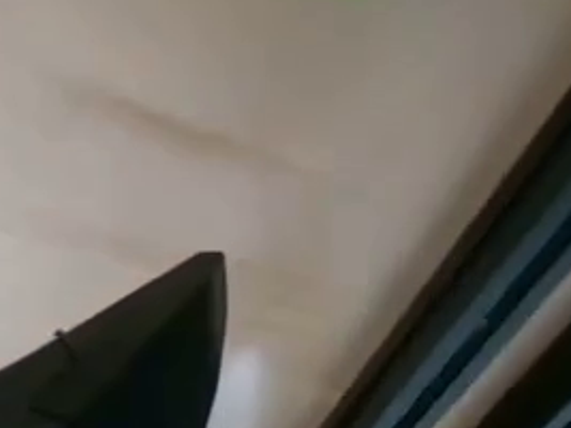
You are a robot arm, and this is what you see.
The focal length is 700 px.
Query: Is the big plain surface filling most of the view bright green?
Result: No, it's pale beige
Query: how far away is the spot at x=569, y=253 from the camera in this shot
Give it in cm.
Result: approximately 18.1 cm
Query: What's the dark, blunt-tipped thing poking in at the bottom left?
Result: Probably a gripper finger
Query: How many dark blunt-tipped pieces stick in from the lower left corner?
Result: There is one.
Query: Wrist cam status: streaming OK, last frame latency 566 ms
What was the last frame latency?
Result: The last frame latency was 566 ms.
Query: Which object lies further away from the lens, the spot at x=33, y=407 or the spot at x=276, y=210?
Result: the spot at x=276, y=210
